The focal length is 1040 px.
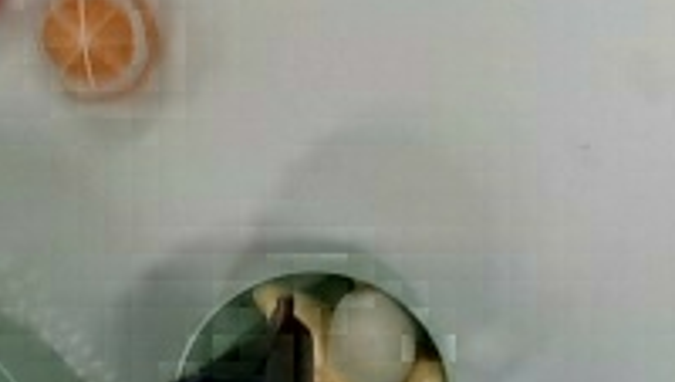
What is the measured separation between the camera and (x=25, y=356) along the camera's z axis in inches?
18.89

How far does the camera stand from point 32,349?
0.48 metres

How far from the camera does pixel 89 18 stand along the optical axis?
0.47 m

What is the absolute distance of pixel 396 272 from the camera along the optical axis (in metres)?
0.48

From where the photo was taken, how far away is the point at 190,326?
0.48 metres

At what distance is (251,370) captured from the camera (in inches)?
5.15
